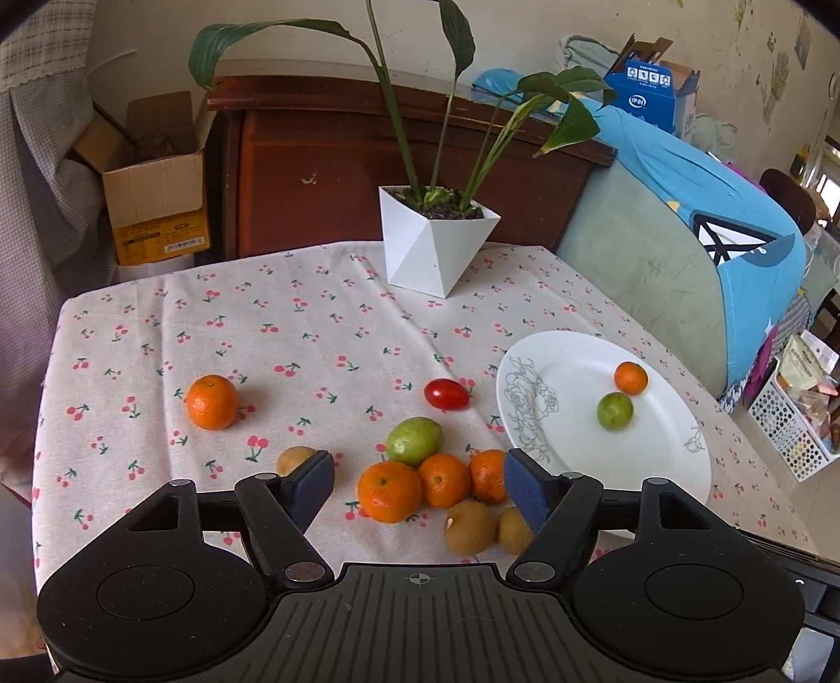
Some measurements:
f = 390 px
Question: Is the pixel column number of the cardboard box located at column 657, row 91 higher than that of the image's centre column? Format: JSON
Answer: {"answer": "yes"}

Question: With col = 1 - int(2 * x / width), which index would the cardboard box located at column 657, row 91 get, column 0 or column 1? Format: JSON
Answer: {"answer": "column 0"}

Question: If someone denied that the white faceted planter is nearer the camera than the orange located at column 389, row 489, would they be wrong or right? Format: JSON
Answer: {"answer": "right"}

